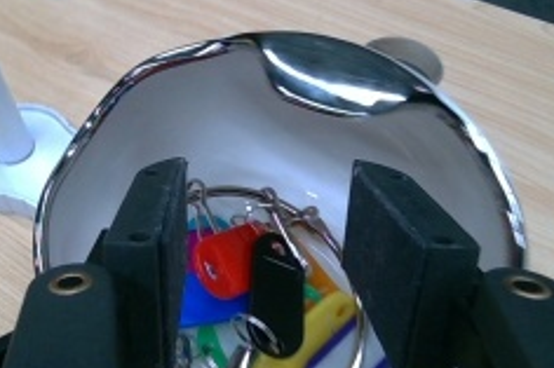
Can you tell me if the red key tag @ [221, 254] is right or left of the white stand @ [10, 146] in this shot? -> right
Image question: is the red key tag up or down from the white stand @ [10, 146]? -> down
Quick check: is the red key tag more than 34 mm wide? -> No.
